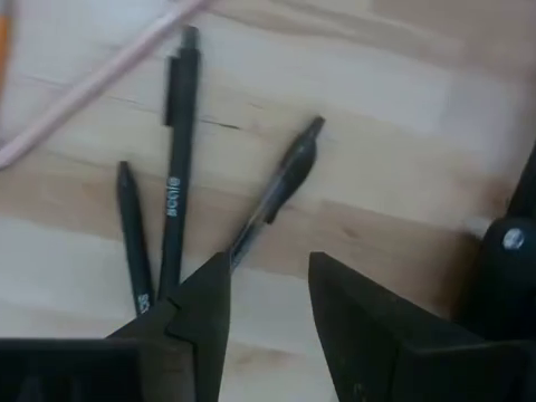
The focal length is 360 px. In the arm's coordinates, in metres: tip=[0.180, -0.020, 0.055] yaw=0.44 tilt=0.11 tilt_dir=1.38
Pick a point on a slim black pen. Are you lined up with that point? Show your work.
Slim black pen: pixel (295, 166)
Where the gripper would land: (248, 201)
Offset right in the picture ≈ 0.022 m
Offset up in the picture ≈ 0.017 m
Picture right, in the arm's axes = (cos(yaw), sin(yaw)) = (cos(0.44), sin(0.44)) = (0.905, 0.426)
Picture up, in the arm's axes = (-sin(yaw), cos(yaw)) = (-0.426, 0.905)
Move = offset right × picture right + offset up × picture up = 0.022 × (0.905, 0.426) + 0.017 × (-0.426, 0.905) = (0.013, 0.025) m
Target = tip + move = (0.180, -0.020) + (0.013, 0.025) = (0.193, 0.005) m
Length of the move = √(0.013² + 0.025²) = 0.028 m
Lined up (within 0.02 m)? 0.028 ≥ 0.02, so no
